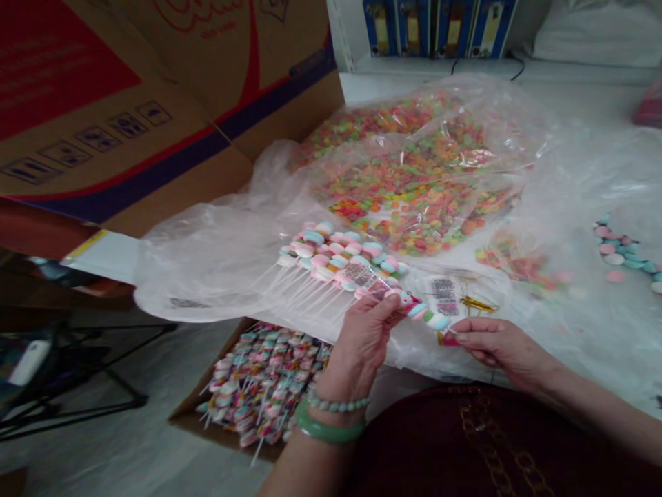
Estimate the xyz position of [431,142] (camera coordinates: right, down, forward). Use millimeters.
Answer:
(206, -300, 428)

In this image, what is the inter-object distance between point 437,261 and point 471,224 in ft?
0.412

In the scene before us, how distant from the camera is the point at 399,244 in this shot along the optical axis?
0.393 metres

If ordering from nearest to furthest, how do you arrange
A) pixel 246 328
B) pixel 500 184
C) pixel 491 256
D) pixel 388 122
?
pixel 491 256 < pixel 500 184 < pixel 388 122 < pixel 246 328

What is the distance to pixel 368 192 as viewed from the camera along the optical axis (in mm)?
485

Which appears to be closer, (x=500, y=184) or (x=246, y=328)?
(x=500, y=184)

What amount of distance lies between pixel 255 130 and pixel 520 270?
0.629 m

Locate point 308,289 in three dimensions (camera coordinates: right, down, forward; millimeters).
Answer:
(-35, 94, 409)

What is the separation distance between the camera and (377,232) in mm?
429

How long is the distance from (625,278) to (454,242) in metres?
0.281

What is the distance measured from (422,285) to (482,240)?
0.171 metres

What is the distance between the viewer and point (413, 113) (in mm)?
419

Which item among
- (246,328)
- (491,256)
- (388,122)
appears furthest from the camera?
(246,328)

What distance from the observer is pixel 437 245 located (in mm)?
364

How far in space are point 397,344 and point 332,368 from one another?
0.392 feet

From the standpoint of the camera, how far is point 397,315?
1.008ft

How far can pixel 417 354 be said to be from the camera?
291 mm

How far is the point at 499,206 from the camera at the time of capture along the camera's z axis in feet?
1.151

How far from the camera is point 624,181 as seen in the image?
0.165 meters

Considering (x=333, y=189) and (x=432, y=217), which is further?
(x=333, y=189)

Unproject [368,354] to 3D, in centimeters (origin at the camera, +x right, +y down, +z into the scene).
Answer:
(4.1, 15.7, 24.7)

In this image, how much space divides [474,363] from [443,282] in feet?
0.511
